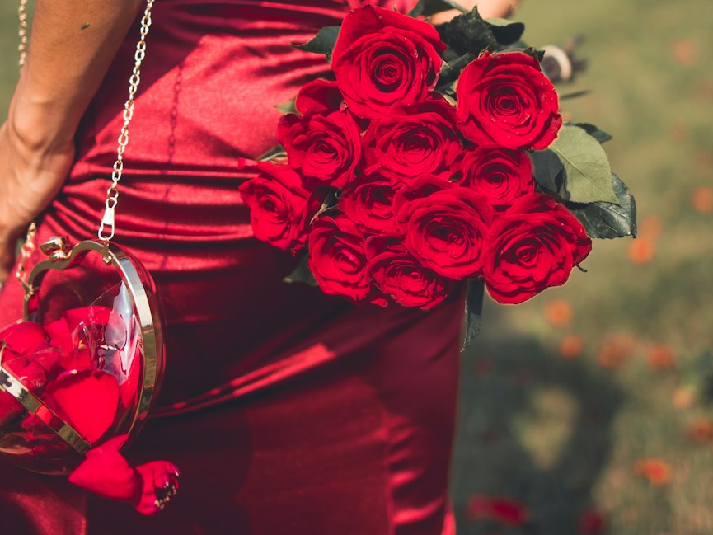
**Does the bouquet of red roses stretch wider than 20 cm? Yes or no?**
Yes

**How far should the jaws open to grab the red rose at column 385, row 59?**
Around 7.4 cm, I'd say.

